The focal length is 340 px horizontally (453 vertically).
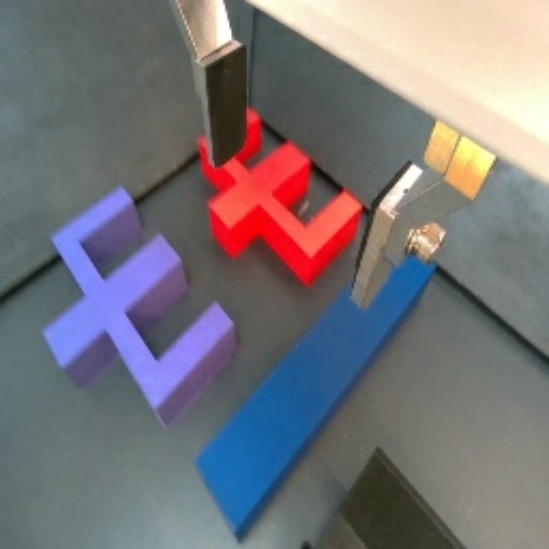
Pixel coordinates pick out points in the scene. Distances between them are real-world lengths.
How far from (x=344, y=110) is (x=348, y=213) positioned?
88 millimetres

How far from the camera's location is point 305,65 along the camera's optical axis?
1.139 ft

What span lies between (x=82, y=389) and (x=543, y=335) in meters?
0.349

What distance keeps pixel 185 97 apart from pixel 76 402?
0.245 m

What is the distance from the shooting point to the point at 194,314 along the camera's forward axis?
0.279m

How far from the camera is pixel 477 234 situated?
0.277m

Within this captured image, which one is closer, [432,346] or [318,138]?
[432,346]

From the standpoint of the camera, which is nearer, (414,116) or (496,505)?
(496,505)

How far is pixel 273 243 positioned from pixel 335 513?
0.558 feet

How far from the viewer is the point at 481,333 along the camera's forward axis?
27.0 cm

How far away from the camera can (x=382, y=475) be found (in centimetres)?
19.0

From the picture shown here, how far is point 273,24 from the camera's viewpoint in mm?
369

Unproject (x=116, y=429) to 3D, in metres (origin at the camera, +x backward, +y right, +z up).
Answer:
(-0.235, -0.106, -0.081)

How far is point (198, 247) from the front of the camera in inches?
12.29

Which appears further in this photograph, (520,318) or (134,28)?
(134,28)

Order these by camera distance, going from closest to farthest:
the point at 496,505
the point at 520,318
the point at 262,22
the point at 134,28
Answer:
the point at 496,505, the point at 520,318, the point at 134,28, the point at 262,22

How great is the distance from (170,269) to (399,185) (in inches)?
7.63

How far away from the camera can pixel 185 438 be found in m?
0.232

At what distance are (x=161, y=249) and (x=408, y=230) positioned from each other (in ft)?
0.687

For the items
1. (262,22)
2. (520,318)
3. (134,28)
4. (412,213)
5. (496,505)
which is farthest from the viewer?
(262,22)

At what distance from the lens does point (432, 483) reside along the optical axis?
21.8cm

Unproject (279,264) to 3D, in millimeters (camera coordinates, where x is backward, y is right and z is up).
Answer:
(-303, 11, 8)

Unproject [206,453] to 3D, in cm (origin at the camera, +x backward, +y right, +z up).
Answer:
(-19.2, -3.5, -7.6)
